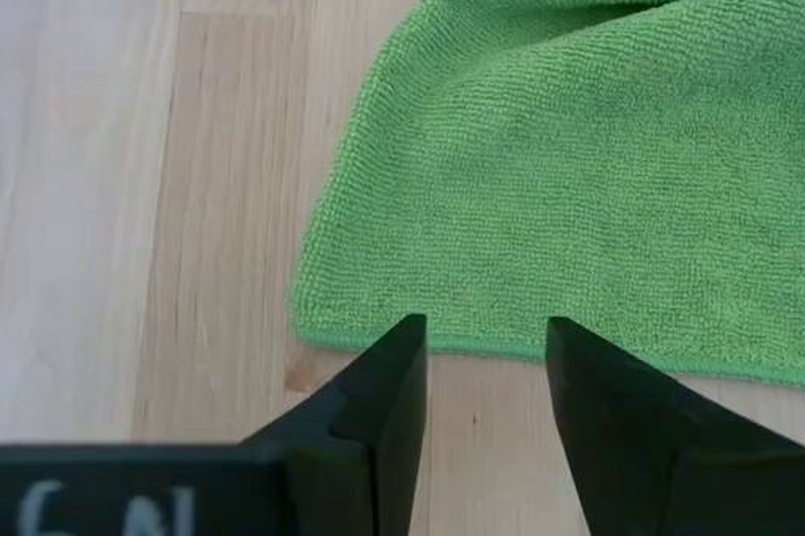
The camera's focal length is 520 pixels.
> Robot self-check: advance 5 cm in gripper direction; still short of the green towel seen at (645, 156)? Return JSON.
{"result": true}
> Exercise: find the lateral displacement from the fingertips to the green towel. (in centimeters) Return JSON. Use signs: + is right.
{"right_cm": 5.4}
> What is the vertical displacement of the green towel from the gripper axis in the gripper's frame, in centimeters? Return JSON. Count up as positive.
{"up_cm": 2.6}
